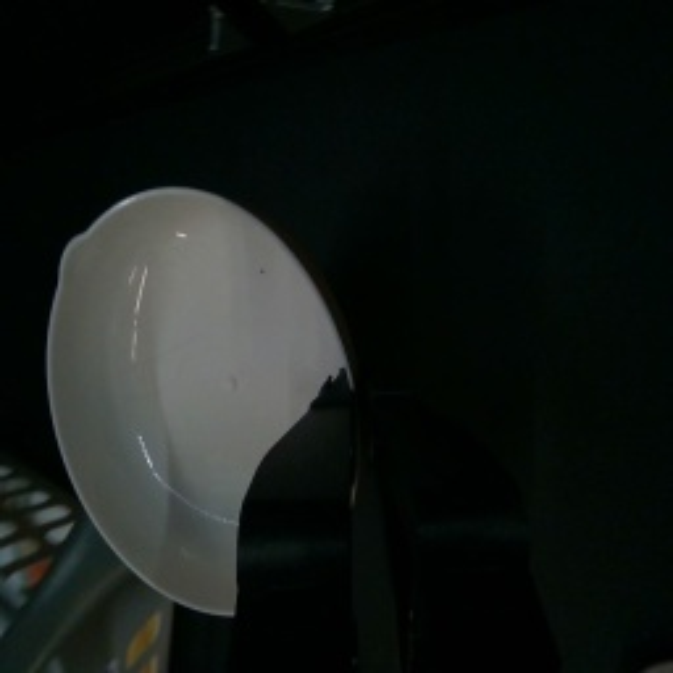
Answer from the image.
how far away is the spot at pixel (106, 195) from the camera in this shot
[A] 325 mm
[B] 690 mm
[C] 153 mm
[A]
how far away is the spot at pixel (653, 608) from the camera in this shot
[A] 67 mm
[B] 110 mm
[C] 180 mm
[C]
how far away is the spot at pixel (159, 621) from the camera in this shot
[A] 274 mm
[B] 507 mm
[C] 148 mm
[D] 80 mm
[A]
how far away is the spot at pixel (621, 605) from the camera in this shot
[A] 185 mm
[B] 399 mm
[A]
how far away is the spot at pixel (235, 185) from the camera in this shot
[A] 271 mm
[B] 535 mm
[A]
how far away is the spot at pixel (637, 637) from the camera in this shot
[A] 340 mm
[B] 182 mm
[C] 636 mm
[B]
